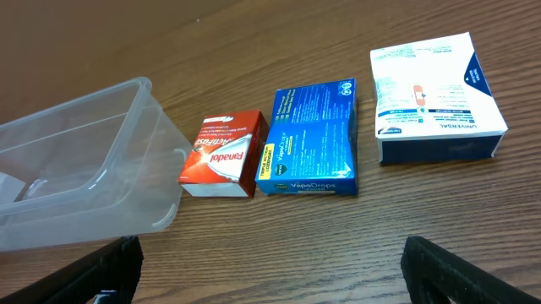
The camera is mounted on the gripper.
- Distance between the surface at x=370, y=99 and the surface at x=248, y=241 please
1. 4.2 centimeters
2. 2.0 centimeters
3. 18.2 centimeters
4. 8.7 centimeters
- 3
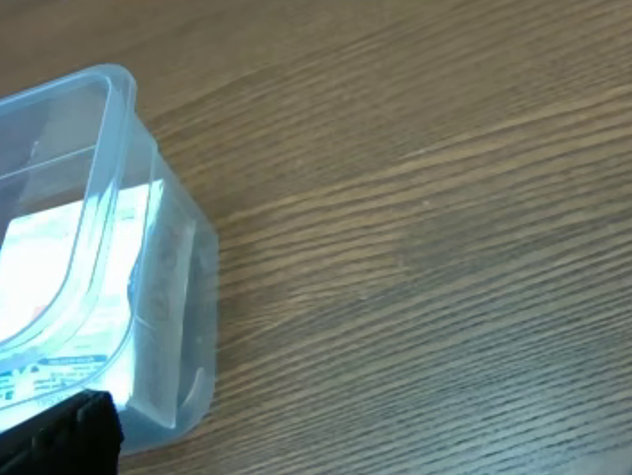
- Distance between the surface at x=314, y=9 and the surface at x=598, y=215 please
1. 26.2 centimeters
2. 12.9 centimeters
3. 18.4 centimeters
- 1
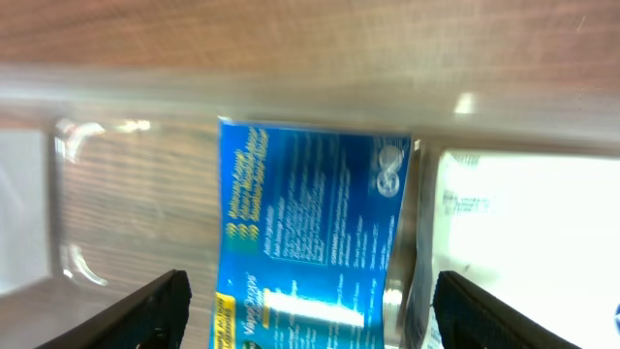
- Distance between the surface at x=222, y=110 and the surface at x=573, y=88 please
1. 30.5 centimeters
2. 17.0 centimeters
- 2
